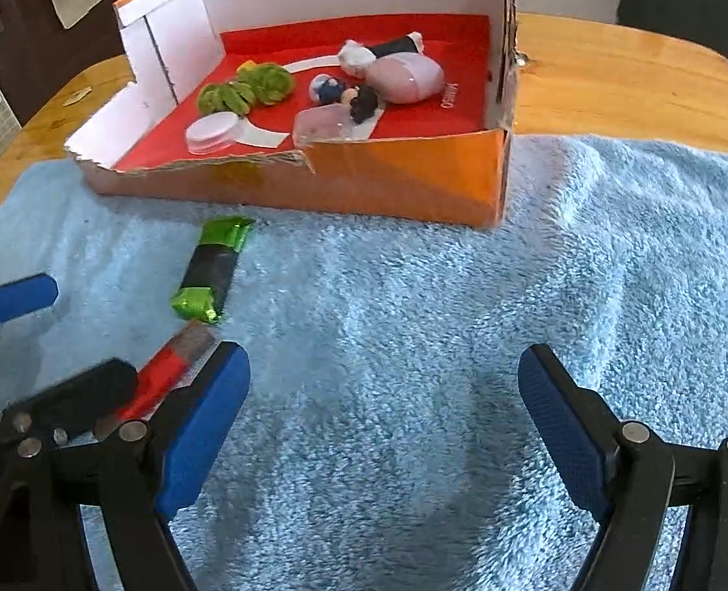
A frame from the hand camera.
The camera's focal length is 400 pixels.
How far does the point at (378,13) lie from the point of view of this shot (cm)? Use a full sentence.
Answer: The point at (378,13) appears at a camera distance of 26.9cm.
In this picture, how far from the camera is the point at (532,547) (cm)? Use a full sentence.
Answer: Seen from the camera, the point at (532,547) lies at a depth of 10.2cm.
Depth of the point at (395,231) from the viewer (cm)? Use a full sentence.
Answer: The estimated depth of the point at (395,231) from the camera is 18.1cm.
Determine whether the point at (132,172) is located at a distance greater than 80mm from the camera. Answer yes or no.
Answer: yes
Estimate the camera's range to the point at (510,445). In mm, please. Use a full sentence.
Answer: The point at (510,445) appears at a camera distance of 122mm.
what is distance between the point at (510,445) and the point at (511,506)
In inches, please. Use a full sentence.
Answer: The point at (511,506) lies at a distance from the point at (510,445) of about 0.8in.
